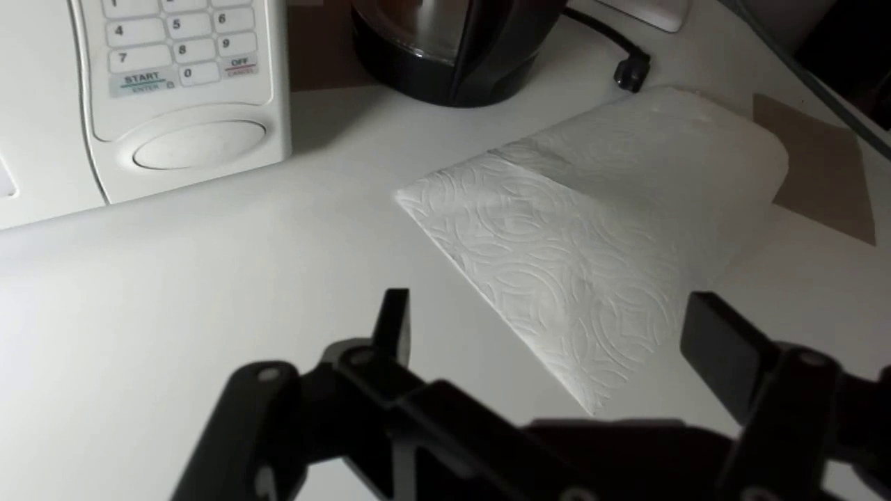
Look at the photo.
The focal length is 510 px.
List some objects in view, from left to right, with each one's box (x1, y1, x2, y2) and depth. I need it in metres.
white microwave: [0, 0, 291, 228], 0.221 m
brown paper piece: [287, 0, 375, 91], 0.405 m
black electric kettle: [352, 0, 567, 107], 0.363 m
white paper towel: [397, 88, 787, 413], 0.334 m
black power plug: [614, 54, 650, 93], 0.458 m
brown paper piece: [753, 94, 876, 246], 0.456 m

